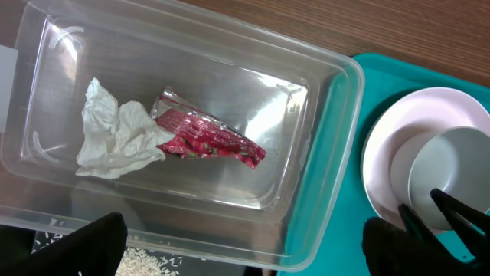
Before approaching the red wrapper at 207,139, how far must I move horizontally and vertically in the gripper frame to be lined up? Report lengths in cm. Left by 4.0 centimeters, down by 4.2 centimeters.
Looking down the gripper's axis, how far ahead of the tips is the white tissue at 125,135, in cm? Around 14.5 centimeters.
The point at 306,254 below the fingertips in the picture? Yes.
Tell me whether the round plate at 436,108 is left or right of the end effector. Right.
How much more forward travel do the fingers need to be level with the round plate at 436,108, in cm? Around 22.8 centimeters.
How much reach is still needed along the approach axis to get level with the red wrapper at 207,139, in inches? Around 6.4 inches.
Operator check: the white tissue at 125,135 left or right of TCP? Left.
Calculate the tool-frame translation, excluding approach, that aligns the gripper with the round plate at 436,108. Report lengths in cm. Right by 24.3 centimeters, down by 3.1 centimeters.
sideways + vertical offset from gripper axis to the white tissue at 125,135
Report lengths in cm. Left by 11.6 centimeters, down by 3.0 centimeters.
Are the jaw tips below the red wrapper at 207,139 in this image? Yes.
